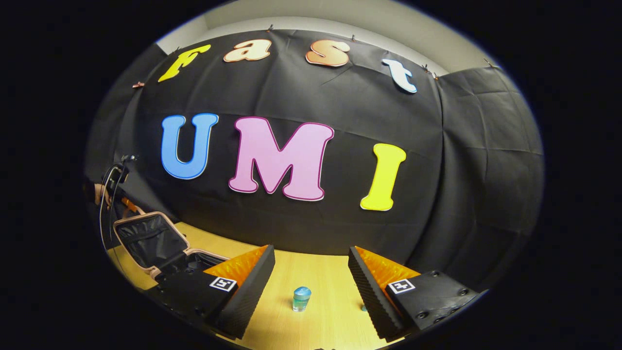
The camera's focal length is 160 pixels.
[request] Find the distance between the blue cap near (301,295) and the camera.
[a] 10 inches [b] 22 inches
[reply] [a] 10 inches
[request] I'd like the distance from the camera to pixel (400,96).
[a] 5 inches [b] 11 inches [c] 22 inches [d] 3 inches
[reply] [c] 22 inches
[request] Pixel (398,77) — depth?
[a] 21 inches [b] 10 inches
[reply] [a] 21 inches
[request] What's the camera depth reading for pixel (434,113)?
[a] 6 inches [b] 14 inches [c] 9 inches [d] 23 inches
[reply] [d] 23 inches
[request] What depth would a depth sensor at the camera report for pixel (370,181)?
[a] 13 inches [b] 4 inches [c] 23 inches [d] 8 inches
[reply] [c] 23 inches
